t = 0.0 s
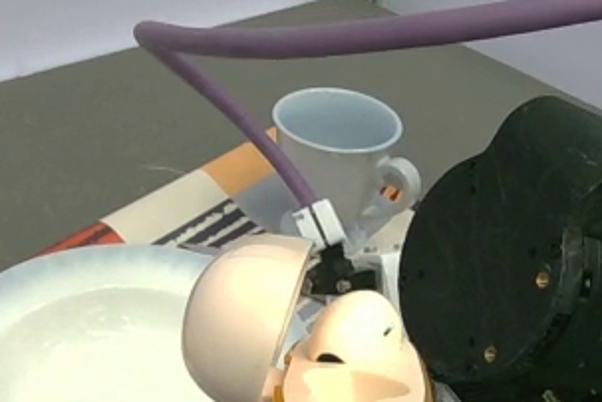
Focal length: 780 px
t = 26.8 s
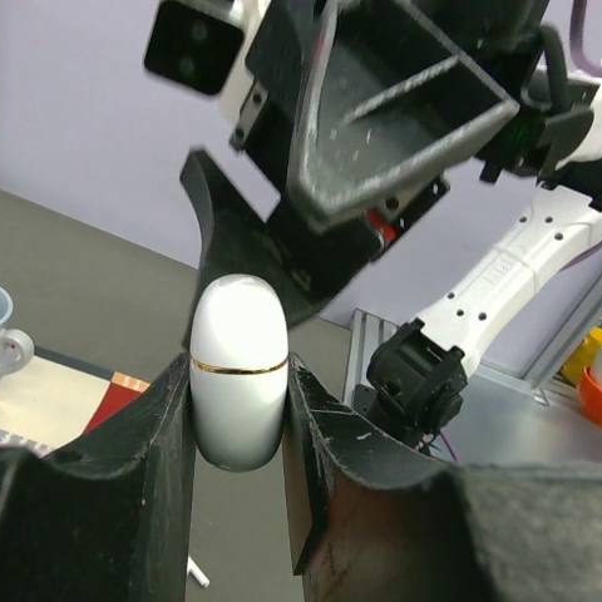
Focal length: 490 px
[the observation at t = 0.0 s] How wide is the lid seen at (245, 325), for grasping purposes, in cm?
Roughly 1.4 cm
